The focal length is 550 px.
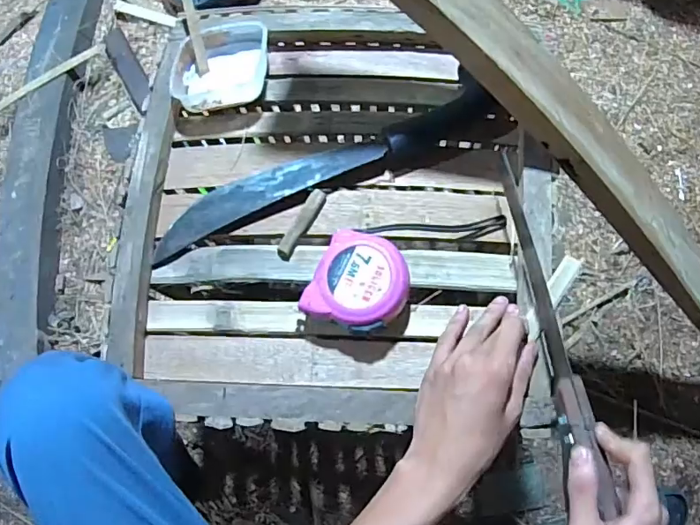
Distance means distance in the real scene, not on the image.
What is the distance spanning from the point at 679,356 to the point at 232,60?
2.826 ft

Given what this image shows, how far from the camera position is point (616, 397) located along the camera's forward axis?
2.617ft

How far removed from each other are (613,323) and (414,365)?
56.3 cm

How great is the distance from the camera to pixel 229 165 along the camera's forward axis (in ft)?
1.689

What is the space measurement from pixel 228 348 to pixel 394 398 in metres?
0.151

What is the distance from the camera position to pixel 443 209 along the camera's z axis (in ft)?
1.613

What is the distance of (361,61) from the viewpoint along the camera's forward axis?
54.4 centimetres

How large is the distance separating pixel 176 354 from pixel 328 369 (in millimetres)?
140

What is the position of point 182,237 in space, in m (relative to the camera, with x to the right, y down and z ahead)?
(-0.155, -0.028, 0.488)

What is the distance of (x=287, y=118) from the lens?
52.4 centimetres

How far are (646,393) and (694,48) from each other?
867 mm

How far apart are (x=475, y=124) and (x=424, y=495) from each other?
351 mm

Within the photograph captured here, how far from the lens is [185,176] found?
0.517 metres

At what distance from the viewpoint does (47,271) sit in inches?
33.02

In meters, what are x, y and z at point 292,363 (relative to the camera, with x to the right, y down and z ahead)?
(-0.049, 0.085, 0.458)

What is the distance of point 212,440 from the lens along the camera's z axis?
2.630 ft

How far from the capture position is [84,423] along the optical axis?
313 millimetres

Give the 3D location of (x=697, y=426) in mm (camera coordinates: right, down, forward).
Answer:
(616, 273, 795)
